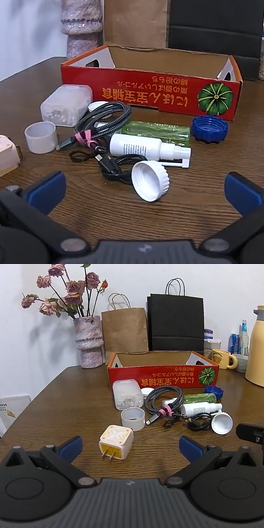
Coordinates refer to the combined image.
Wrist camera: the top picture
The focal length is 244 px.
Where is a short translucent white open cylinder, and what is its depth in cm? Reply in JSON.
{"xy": [41, 137], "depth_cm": 30.0}
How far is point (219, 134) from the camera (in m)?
0.334
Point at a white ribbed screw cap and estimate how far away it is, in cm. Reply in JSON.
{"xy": [150, 181], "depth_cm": 24.4}
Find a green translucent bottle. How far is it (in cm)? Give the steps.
Location: (157, 132)
Edge pixels: (125, 124), (190, 137)
Span in the image = √((190 - 125)² + (137 - 124)²) = 66 px
Actual span ≈ 8.7 cm
Distance from the camera = focal length × actual span / span in the image = 244 × 8.7 / 66 = 32.2 cm
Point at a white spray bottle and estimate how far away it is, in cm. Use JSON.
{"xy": [145, 146], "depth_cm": 29.2}
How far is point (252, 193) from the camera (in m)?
0.097
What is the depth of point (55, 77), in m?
0.619
